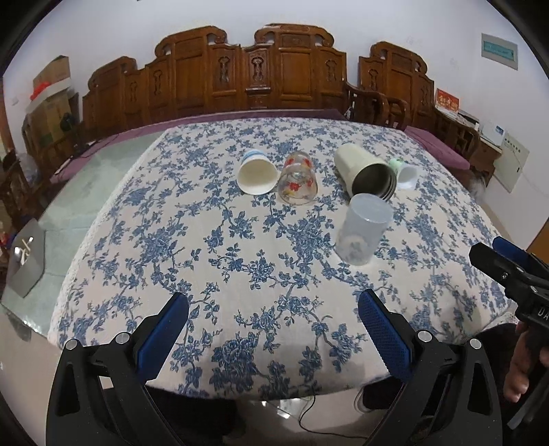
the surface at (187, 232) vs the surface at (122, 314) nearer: the surface at (122, 314)
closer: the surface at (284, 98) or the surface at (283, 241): the surface at (283, 241)
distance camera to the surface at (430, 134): 1.13 m
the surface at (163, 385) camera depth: 0.16 m
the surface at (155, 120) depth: 1.18 m
